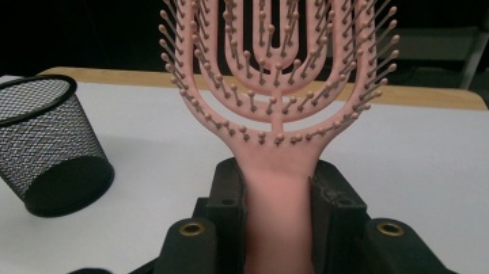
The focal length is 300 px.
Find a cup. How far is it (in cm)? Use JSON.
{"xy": [25, 125], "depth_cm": 21.4}
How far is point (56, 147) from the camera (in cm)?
23.6
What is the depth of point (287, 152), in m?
0.09
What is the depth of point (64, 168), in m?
0.25
